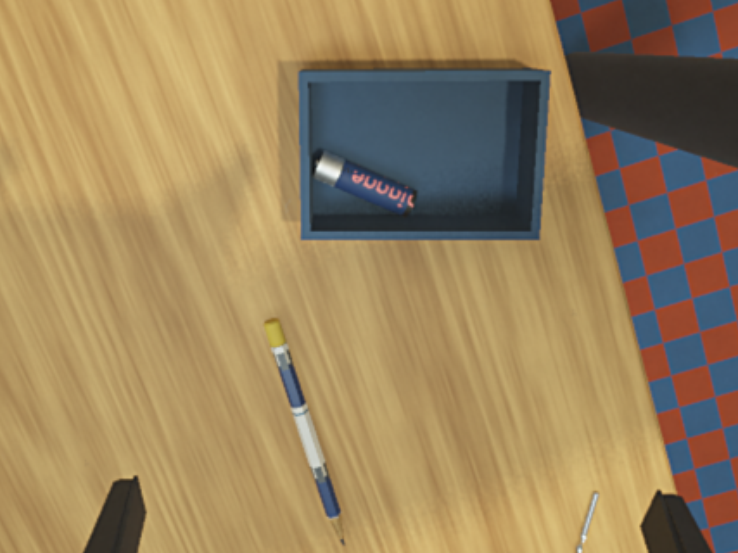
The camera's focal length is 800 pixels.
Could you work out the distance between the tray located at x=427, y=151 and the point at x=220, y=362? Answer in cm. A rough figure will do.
15 cm
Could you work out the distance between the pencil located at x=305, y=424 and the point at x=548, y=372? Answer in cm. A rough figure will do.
13 cm
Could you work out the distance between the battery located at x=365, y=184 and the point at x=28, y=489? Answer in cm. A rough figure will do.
26 cm
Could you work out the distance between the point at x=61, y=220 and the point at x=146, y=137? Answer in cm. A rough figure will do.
6 cm
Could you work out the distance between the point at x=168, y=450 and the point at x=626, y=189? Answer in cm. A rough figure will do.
96 cm
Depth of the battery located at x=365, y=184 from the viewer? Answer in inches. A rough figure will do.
15 in
